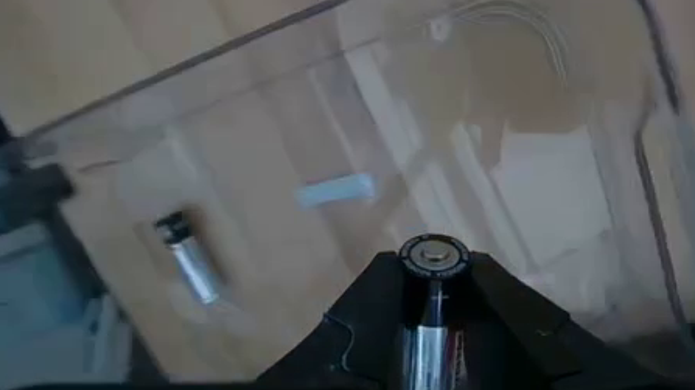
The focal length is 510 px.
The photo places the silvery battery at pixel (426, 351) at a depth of 0.095 meters.
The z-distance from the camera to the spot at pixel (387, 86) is 0.205 meters.
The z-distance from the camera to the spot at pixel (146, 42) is 0.238 meters.
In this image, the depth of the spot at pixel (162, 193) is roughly 0.266 meters.
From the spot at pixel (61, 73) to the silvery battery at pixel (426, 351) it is 0.248 meters.
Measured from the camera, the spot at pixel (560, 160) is 0.191 meters away.
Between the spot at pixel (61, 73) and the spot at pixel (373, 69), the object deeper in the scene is the spot at pixel (61, 73).
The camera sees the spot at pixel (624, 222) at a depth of 0.191 meters.
